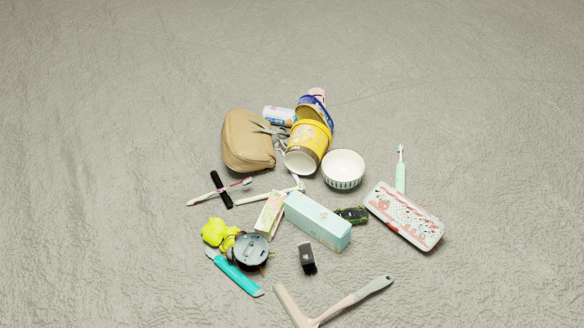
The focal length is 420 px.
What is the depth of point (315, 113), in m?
1.173
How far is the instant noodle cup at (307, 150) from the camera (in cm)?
113.3
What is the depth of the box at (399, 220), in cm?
101.1
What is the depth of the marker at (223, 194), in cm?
112.1
